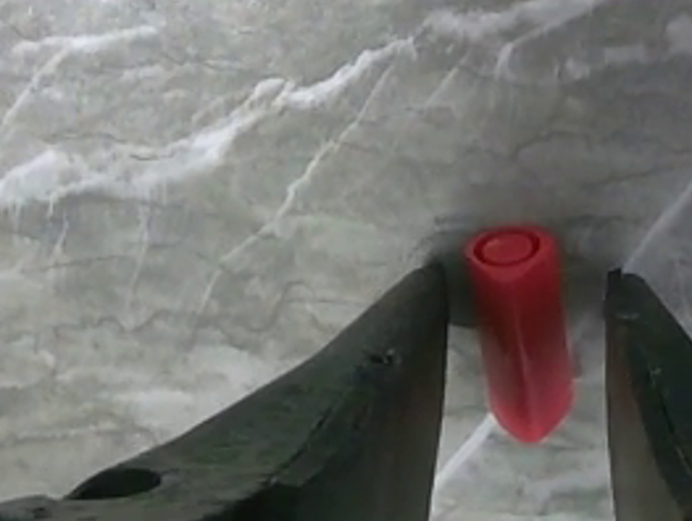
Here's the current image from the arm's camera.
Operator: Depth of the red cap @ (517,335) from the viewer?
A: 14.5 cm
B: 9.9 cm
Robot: A: 14.5 cm
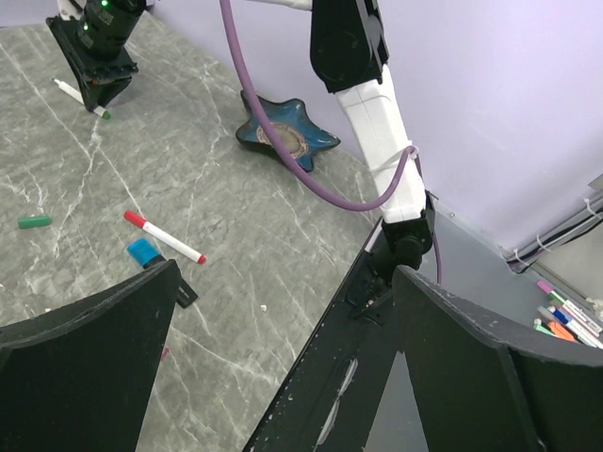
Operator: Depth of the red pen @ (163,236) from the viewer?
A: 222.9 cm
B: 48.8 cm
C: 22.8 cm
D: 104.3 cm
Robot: B: 48.8 cm
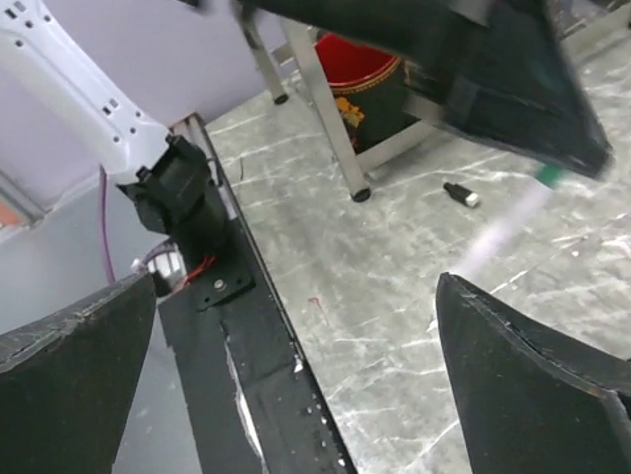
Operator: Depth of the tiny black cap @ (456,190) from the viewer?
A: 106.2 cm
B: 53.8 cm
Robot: B: 53.8 cm
